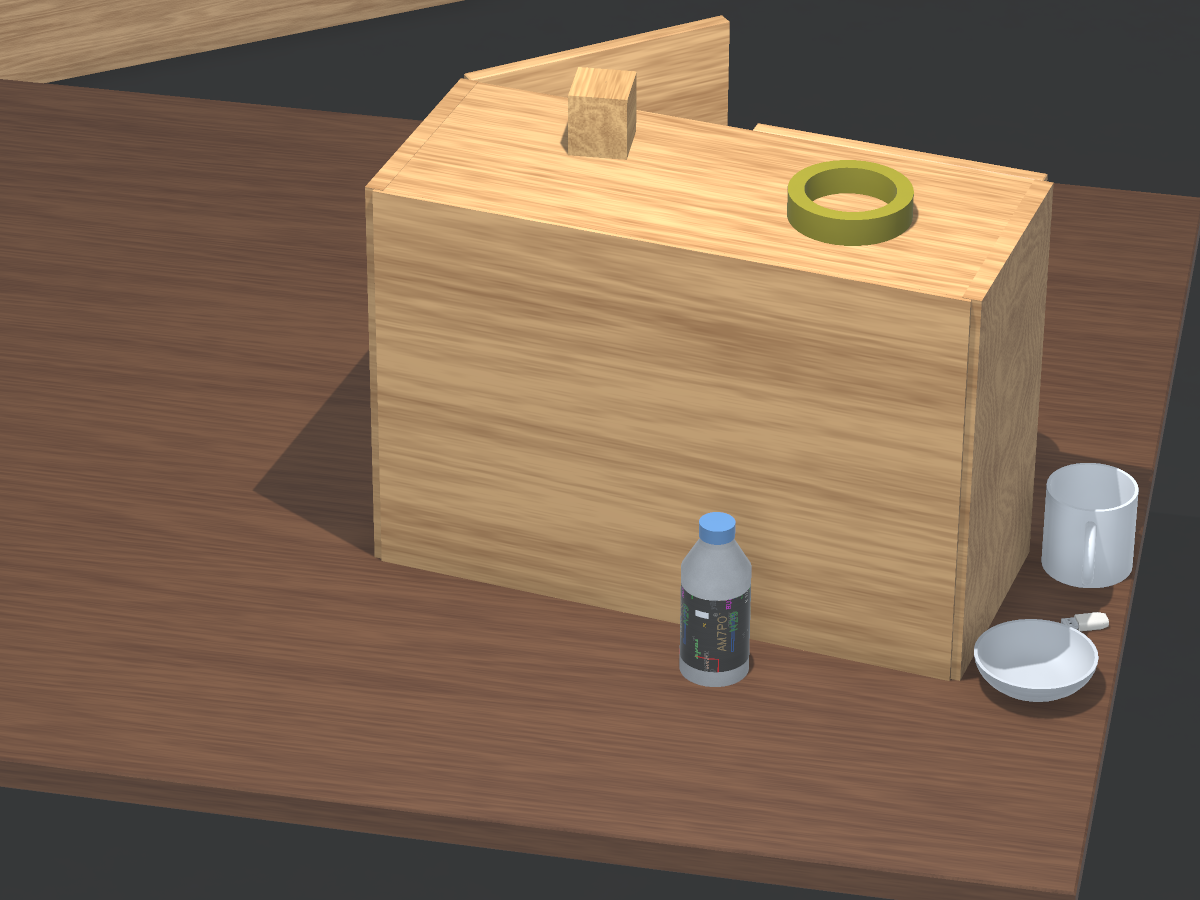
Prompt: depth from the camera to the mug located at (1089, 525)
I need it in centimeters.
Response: 381 cm

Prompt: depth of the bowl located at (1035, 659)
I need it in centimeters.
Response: 376 cm

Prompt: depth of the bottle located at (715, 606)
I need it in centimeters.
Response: 369 cm

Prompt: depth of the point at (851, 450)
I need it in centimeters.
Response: 366 cm

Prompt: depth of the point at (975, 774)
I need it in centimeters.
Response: 362 cm

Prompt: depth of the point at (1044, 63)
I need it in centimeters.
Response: 642 cm

